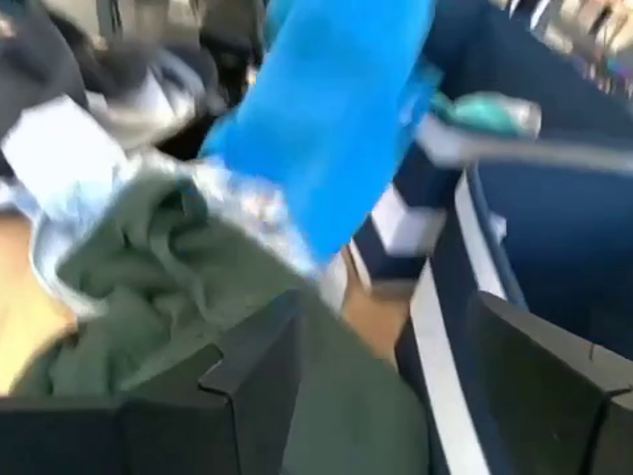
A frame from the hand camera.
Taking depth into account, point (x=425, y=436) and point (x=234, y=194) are 30.3 cm apart.
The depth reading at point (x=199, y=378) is 6.4 cm.
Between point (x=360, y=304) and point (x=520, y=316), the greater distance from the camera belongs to point (x=360, y=304).
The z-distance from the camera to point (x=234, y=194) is 47.3 cm.
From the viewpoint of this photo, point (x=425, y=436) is 34.0 cm away.
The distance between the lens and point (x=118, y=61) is 55.5 cm.
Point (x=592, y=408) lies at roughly 5.8 cm from the camera.
